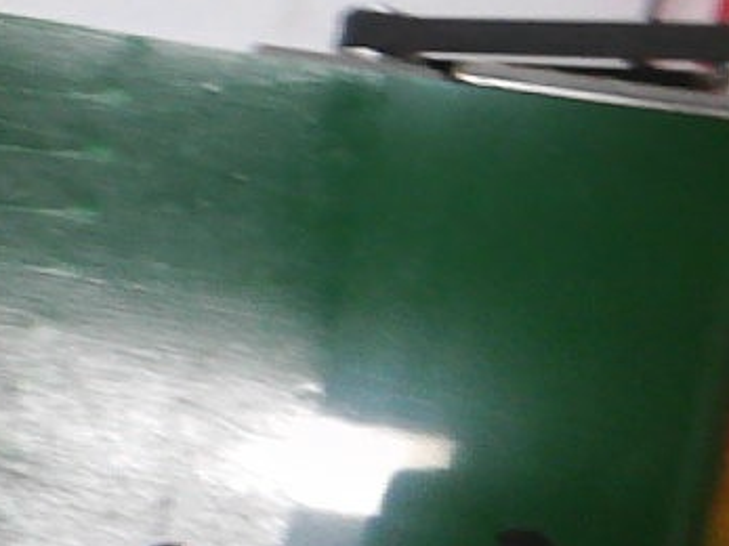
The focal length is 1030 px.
In camera coordinates, pixel column 654, row 74 has a depth of 25.0 cm.
Looking at pixel column 122, row 295 and pixel column 574, row 11, the camera sits closer to pixel column 122, row 295.
Going straight from pixel column 574, row 11 to pixel column 164, row 318 covers 16.2 cm.
The photo places pixel column 658, row 194 at a depth of 23.4 cm.
